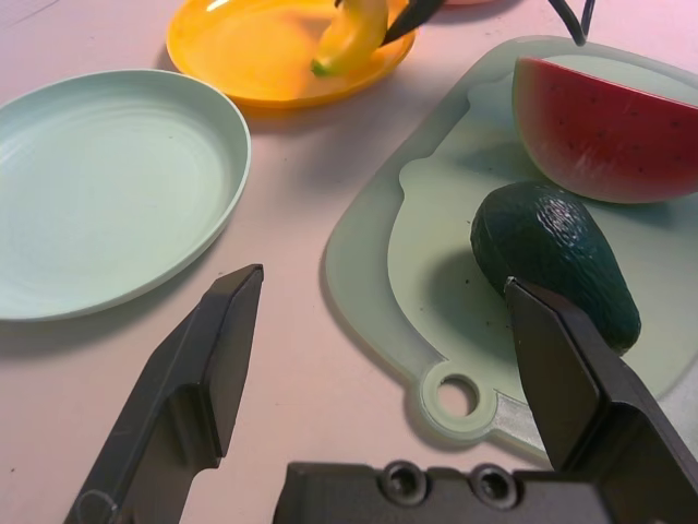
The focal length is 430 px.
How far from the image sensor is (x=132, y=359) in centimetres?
20.5

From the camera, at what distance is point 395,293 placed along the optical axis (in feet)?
0.709

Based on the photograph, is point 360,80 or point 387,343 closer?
point 387,343

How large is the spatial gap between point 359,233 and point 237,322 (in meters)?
0.145

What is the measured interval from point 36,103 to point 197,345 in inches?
11.29

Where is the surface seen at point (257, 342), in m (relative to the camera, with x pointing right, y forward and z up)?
(-0.044, 0.208, -0.038)

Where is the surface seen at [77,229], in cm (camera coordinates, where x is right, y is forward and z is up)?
(-15.3, 24.1, 2.0)

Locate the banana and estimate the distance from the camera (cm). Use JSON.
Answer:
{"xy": [350, 34], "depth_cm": 29.0}

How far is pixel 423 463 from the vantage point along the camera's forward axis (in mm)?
173

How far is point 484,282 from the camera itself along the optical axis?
21.4cm

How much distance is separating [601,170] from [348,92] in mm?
163

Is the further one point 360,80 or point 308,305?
point 360,80

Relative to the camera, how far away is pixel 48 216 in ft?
0.804

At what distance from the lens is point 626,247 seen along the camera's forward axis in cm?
22.4

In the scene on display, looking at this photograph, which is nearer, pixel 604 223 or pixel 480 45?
pixel 604 223

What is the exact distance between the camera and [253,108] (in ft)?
1.000

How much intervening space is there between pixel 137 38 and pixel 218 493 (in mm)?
355

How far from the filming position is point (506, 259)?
0.576ft
